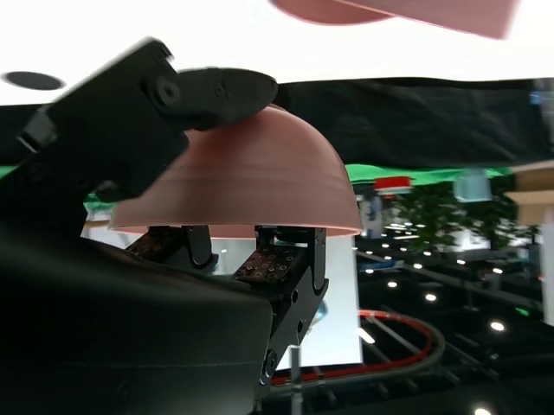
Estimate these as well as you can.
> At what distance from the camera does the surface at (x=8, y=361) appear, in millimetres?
49
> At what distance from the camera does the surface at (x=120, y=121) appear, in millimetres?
79
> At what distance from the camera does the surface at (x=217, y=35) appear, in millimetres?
316
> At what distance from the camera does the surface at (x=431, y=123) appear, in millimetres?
861
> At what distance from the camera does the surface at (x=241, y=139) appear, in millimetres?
120
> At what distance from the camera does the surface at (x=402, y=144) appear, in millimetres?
861
